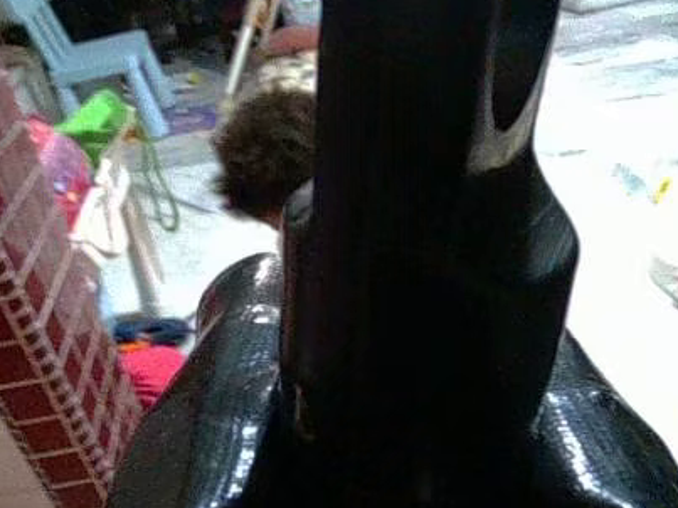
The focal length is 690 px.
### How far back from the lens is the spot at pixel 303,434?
Relative to the camera, the spot at pixel 303,434 sits at a depth of 6.2 cm.

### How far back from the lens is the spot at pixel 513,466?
Relative to the camera, the spot at pixel 513,466 sits at a depth of 6.1 cm.

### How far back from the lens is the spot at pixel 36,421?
Relative to the camera, the spot at pixel 36,421 sits at a depth of 70.4 cm.

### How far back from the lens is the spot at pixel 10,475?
Relative to the camera, the spot at pixel 10,475 sits at a depth of 75.6 cm.

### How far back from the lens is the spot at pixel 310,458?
Relative to the camera, the spot at pixel 310,458 sits at a depth of 6.2 cm.

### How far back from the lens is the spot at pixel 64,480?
Relative to the camera, the spot at pixel 64,480 sits at a depth of 75.9 cm.

